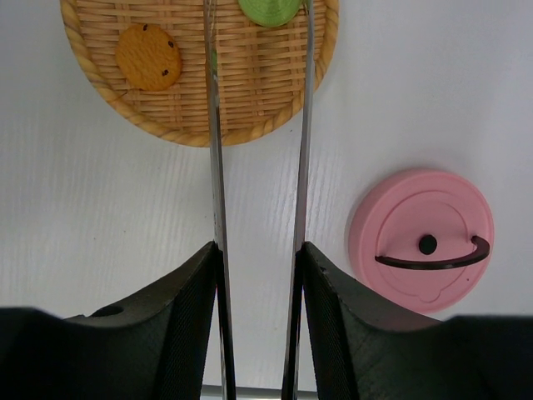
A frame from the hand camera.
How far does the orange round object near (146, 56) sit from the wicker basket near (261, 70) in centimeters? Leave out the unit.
7.7
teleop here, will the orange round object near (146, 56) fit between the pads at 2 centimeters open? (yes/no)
no
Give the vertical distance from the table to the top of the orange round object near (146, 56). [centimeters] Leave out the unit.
2.0
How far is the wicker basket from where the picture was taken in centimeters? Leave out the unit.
22.9
